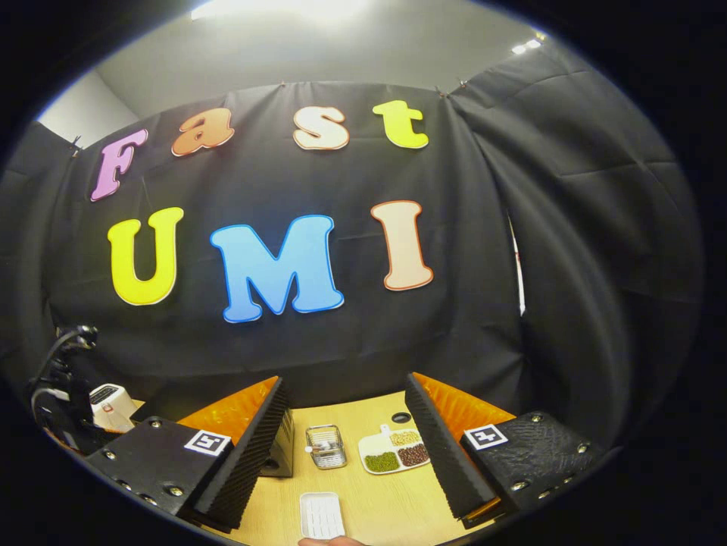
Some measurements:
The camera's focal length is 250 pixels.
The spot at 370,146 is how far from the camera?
roughly 70.6 centimeters
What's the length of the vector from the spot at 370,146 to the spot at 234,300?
roughly 68.9 centimeters
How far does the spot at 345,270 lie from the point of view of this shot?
roughly 67.6 centimeters
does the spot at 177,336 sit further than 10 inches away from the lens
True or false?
true
